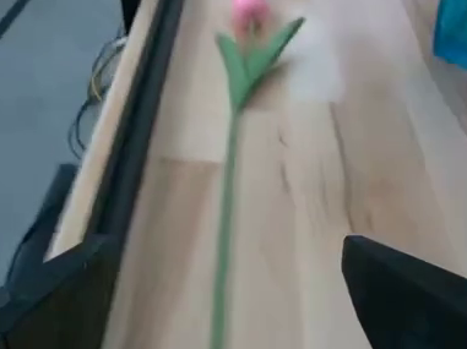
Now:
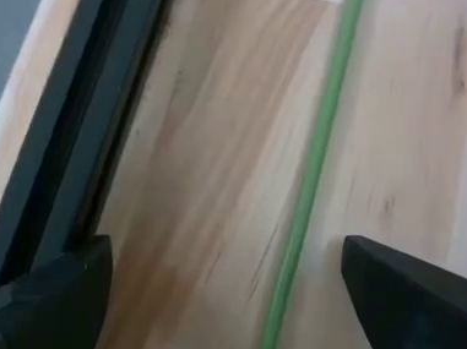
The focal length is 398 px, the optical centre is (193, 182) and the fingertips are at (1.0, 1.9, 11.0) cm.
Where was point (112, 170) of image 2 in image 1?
[123, 252]
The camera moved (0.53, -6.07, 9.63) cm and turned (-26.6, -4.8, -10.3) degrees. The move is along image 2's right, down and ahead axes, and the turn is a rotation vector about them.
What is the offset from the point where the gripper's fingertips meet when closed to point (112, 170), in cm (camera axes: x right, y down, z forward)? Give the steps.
In image 1: (123, 252)
Lens distortion: small
Corrected for the turn = (123, 252) rotated by (26.6, 4.8, 10.3) degrees = (161, 53)
Parallax in y = 53 - 170 = -117 px
Pixels from centre = 53 - 182 = -129 px
Depth = (focal length * move down - pixels from centre * move ahead) / parallax = (398 * (-6.07) - (-129) * 9.63) / (-117) = (-2415.86 - (-1242.27)) / (-117) = -1173.59 / (-117) = 10.0 cm
Right of the camera = (x - centre x) * depth / focal length = (112 - 193) * 10.0 / 398 = -2.0 cm
Down from the camera = (y - centre y) * depth / focal length = (170 - 182) * 10.0 / 398 = -0.3 cm
From the fingertips = (right, down, depth) - fingertips = (-2.0, -0.3, 10.0) - (1.0, 1.9, 11.0) = (-3.0, -2.2, -1.0) cm
Between the fingers? no
